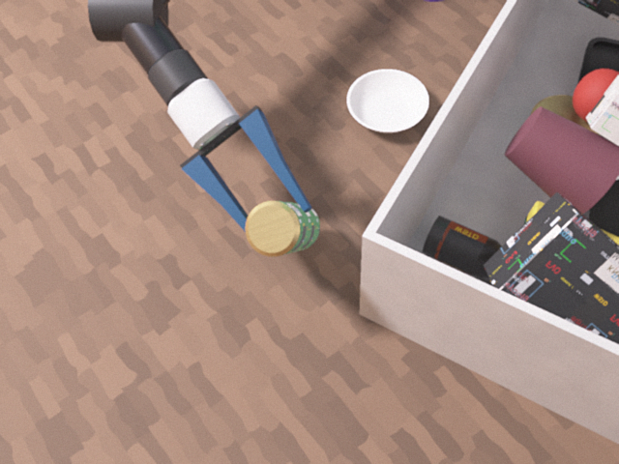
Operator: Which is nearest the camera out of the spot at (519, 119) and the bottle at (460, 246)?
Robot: the bottle at (460, 246)
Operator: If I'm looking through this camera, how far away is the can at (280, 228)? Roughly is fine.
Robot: around 665 mm
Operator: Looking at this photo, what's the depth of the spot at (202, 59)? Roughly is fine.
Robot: around 980 mm
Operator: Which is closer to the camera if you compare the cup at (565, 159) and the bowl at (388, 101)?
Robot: the cup
